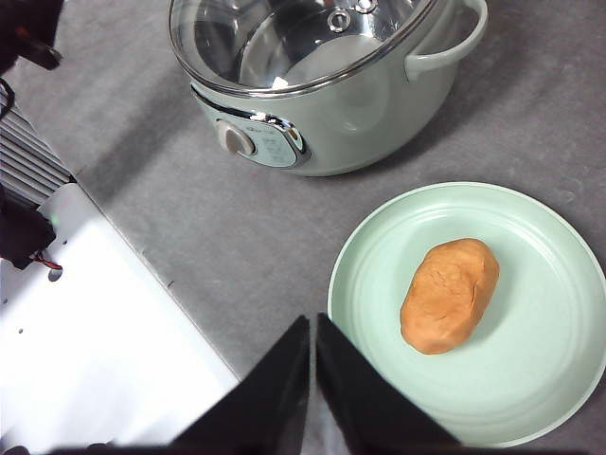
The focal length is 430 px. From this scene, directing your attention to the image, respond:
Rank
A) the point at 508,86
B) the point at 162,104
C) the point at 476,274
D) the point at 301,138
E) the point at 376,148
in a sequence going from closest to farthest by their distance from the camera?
the point at 476,274 < the point at 301,138 < the point at 376,148 < the point at 508,86 < the point at 162,104

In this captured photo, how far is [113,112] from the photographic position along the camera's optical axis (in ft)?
1.860

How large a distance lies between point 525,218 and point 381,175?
0.132 meters

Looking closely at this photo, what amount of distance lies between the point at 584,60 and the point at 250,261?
0.366 m

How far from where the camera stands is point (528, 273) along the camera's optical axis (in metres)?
0.334

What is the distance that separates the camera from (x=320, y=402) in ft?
1.144

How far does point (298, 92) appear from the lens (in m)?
0.308

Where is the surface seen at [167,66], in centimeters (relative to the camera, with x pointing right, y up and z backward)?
(-19.1, 21.2, -57.1)

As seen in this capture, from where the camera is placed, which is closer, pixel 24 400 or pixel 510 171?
pixel 510 171

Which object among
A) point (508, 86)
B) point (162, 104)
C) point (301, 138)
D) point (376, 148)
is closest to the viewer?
point (301, 138)

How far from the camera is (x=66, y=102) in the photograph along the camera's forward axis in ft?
1.980

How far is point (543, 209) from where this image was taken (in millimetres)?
329

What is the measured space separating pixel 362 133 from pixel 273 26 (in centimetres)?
20.0

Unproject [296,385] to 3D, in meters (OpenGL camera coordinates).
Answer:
(-0.003, -0.032, -0.086)

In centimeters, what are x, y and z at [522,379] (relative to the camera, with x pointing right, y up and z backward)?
(15.0, -10.9, -30.6)

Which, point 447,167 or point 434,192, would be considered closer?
point 434,192

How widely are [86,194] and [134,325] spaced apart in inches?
7.66

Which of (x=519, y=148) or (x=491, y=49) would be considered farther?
(x=491, y=49)

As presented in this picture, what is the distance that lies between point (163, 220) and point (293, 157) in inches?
7.40

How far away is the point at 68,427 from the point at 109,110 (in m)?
0.383

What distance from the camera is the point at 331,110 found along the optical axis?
323 mm

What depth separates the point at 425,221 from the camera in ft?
1.220

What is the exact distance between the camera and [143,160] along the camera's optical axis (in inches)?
20.29
